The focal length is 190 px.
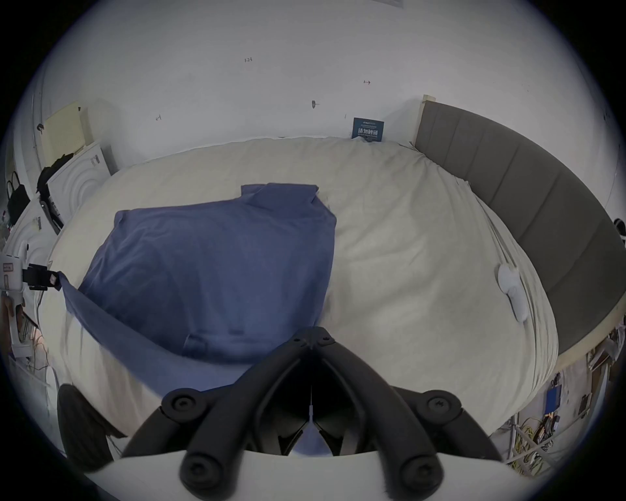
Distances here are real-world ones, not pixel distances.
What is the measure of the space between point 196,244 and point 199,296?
11.9 cm

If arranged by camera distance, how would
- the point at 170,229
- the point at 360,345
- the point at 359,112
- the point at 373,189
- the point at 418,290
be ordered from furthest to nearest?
the point at 359,112 → the point at 373,189 → the point at 170,229 → the point at 418,290 → the point at 360,345

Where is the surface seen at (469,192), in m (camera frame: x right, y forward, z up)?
(0.505, 0.437, 0.188)

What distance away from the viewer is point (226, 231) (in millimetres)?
336

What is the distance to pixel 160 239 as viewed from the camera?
317 millimetres

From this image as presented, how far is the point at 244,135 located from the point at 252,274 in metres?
0.955

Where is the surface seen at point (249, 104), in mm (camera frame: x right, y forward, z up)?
(-341, 749, 779)

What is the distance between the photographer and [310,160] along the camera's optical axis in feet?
1.880

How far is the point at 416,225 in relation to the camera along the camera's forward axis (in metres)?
0.360

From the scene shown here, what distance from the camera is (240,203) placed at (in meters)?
0.364

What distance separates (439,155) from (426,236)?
58.1 centimetres

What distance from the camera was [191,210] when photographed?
380 millimetres

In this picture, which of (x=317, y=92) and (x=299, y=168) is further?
(x=317, y=92)

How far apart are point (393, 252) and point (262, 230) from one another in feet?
0.802

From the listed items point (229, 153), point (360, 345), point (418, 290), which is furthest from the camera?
point (229, 153)

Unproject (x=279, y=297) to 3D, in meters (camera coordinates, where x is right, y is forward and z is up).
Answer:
(-0.048, 0.254, -0.066)

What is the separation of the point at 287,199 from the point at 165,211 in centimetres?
33.8

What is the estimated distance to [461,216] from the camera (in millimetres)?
384

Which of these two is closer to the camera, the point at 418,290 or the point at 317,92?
the point at 418,290

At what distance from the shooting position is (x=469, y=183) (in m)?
0.472

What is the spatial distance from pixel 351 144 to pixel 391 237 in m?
0.605

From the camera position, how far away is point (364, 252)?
12.29 inches
